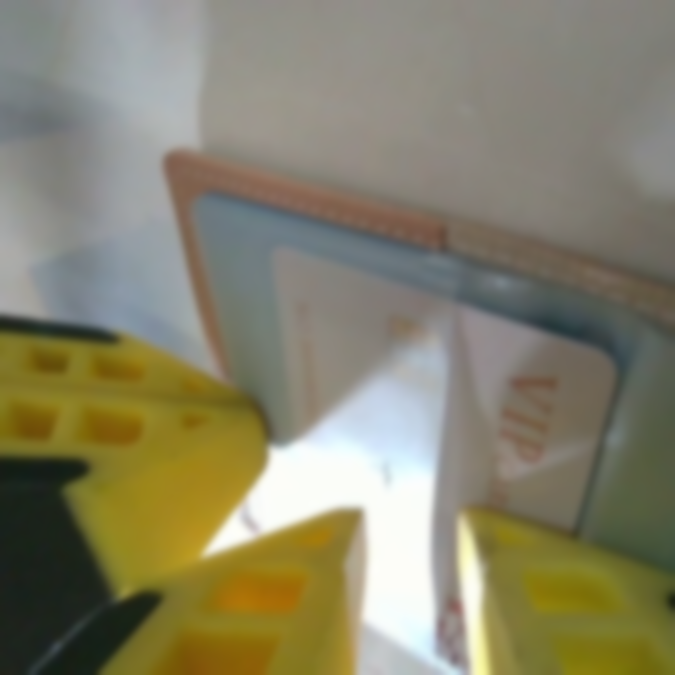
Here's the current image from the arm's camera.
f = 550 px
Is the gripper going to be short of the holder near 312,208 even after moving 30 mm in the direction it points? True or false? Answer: false
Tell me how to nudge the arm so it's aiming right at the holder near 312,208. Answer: left: 16 mm / up: 52 mm
